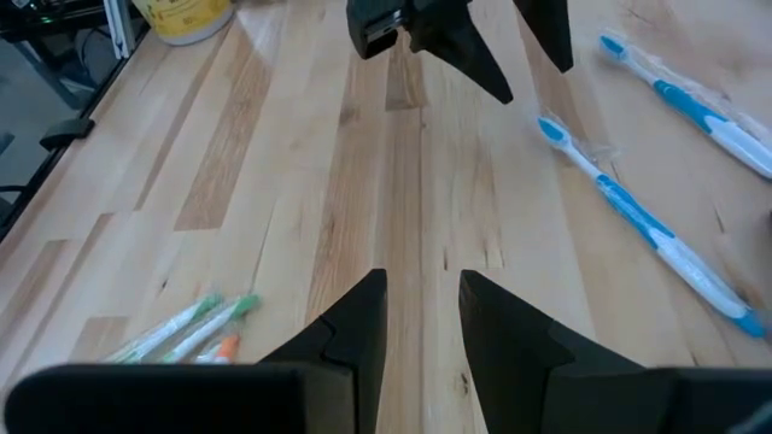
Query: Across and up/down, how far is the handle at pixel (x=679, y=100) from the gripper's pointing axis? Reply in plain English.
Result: Aligning the claw with the handle at pixel (x=679, y=100) in the end effector's frame takes 0.205 m to the right and 0.036 m up.
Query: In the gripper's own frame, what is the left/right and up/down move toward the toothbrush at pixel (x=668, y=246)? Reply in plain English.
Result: It's 0.153 m to the right and 0.039 m down.
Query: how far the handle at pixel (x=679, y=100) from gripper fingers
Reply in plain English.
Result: It's 0.291 m.
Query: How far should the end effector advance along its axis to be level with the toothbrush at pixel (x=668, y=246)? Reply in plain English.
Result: 0.110 m ahead.
